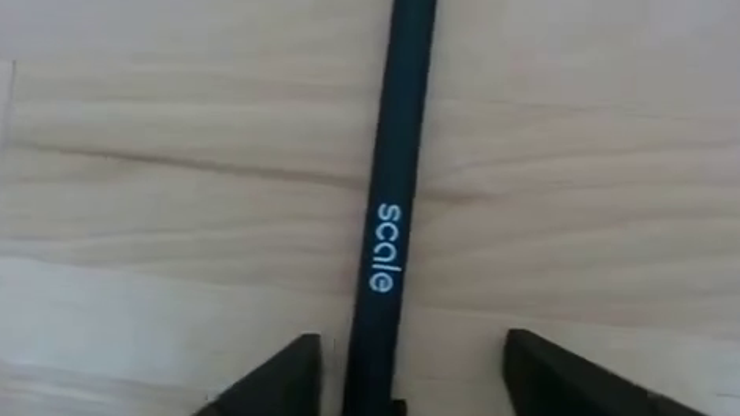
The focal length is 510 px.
In the camera picture, the jaws need to travel toward the black pen seen at (383, 256) by going up.
